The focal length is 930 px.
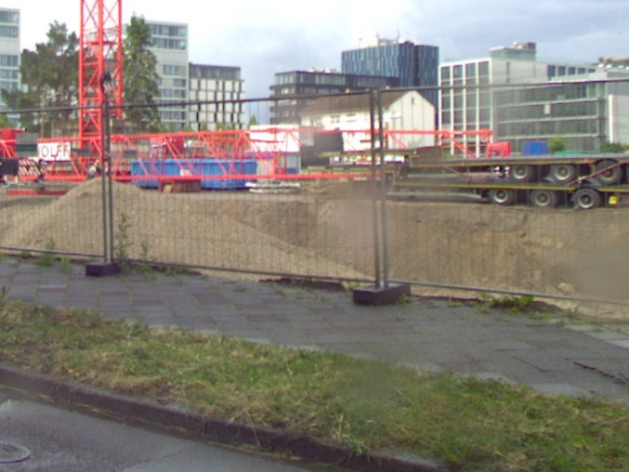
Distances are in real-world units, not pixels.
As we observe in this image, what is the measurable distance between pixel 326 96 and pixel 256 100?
0.84 metres

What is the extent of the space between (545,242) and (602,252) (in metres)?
1.71

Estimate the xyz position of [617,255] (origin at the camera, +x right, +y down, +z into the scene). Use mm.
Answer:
(8967, 466, 31035)

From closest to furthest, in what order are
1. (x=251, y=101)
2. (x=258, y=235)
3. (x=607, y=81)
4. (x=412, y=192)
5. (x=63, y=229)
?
(x=607, y=81)
(x=251, y=101)
(x=63, y=229)
(x=258, y=235)
(x=412, y=192)

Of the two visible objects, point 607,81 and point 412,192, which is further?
point 412,192

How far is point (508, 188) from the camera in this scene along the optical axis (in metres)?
35.0

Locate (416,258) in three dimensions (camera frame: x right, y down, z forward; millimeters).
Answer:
(3341, 697, 33403)

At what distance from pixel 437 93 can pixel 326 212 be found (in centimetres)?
2768

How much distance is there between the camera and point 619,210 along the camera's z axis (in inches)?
1358

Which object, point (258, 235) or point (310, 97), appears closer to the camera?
point (310, 97)

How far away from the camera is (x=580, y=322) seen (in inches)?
1013

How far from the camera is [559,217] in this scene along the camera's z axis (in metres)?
32.6

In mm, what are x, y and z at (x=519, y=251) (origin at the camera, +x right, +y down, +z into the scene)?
(6486, 383, 32544)

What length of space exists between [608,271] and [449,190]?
6.98 meters

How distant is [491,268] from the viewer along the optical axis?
32.4m

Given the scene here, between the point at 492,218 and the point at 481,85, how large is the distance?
25.6 m

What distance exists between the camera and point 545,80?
8.20m

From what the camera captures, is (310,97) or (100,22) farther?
(100,22)

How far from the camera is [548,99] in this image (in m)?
8.35

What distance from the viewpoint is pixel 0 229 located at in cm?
2985

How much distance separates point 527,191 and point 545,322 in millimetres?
9934

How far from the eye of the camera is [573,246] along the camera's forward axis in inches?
1250

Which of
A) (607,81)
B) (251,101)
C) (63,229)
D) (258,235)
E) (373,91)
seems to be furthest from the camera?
(258,235)
